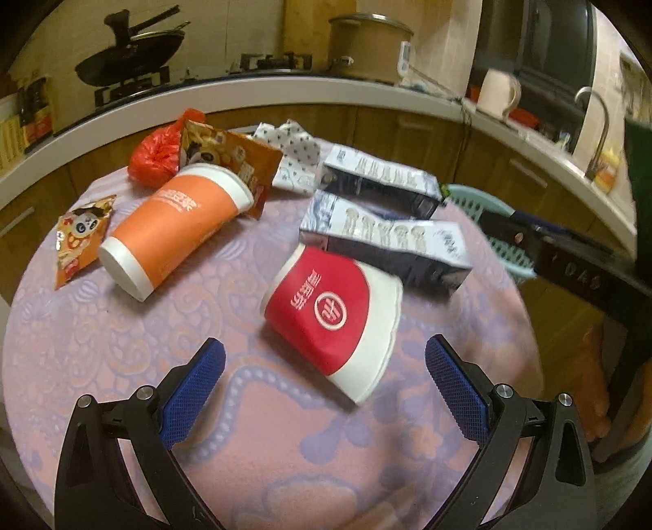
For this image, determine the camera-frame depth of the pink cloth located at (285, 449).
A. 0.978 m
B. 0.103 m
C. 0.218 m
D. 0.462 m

B

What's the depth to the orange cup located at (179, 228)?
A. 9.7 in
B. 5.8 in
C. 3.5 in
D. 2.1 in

B

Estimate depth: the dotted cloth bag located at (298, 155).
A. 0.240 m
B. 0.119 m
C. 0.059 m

A

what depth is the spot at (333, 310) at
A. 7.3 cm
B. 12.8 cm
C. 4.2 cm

B

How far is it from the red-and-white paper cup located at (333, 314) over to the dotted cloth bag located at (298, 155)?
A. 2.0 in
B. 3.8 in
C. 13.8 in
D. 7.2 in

D

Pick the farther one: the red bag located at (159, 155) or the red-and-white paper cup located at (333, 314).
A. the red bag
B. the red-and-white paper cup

A

